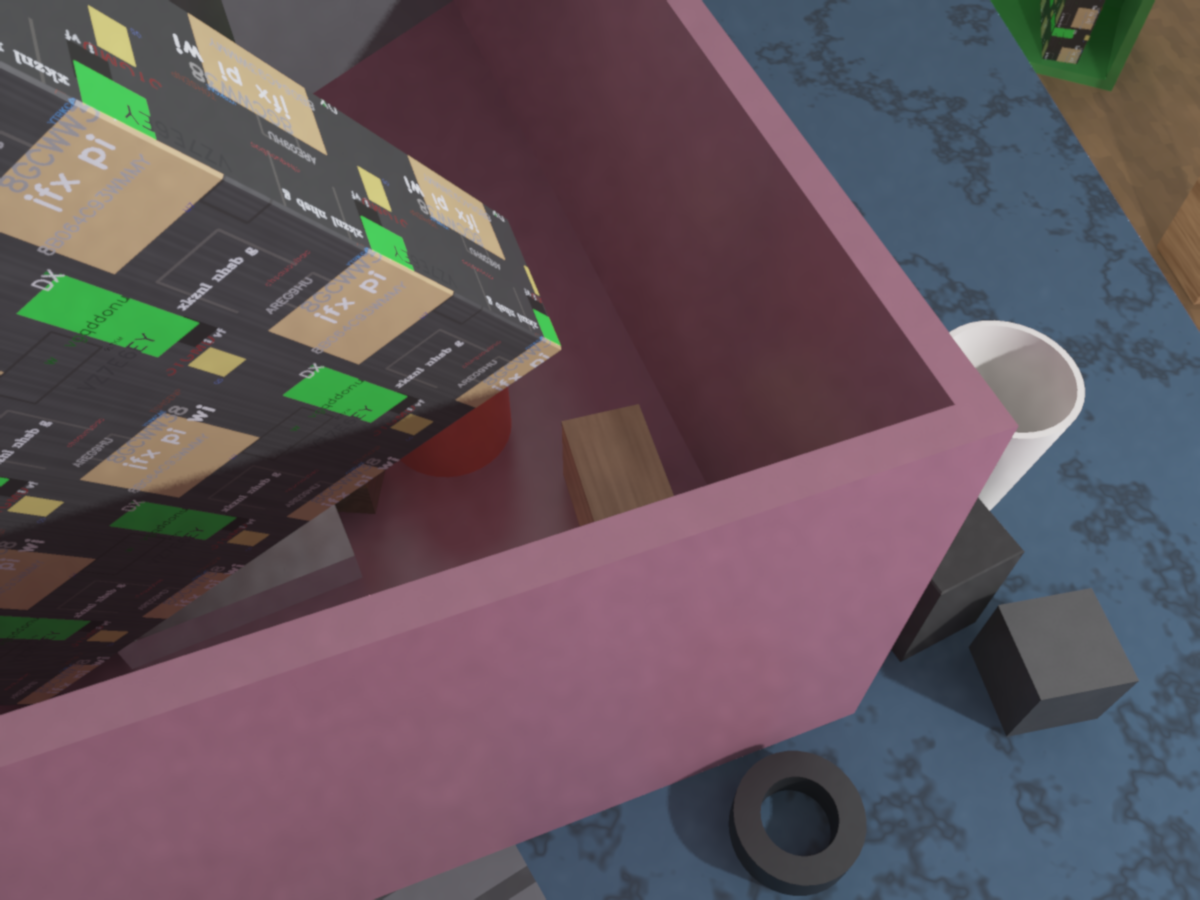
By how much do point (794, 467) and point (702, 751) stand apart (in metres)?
0.191

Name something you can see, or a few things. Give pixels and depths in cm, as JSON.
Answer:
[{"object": "block", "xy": [1051, 662], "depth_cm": 44.7}]

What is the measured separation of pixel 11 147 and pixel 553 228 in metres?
0.446

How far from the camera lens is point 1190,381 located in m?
0.590

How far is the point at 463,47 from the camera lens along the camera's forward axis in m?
0.748

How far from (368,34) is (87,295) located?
291 millimetres

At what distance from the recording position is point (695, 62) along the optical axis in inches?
15.83

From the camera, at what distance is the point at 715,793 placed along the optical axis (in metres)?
0.458

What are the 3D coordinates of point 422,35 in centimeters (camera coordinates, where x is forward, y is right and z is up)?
(75.5, -12.6, 29.4)

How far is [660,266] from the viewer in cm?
51.1

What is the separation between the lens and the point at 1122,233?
65.5 cm

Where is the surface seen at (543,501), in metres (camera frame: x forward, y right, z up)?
(0.536, -0.028, -0.026)

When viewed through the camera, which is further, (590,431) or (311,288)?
(590,431)

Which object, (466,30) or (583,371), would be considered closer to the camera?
(583,371)

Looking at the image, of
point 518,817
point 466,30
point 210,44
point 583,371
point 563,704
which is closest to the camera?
point 210,44

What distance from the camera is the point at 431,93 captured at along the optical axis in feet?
2.357

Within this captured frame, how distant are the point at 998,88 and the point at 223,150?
632 mm

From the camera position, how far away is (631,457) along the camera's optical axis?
49.6 centimetres
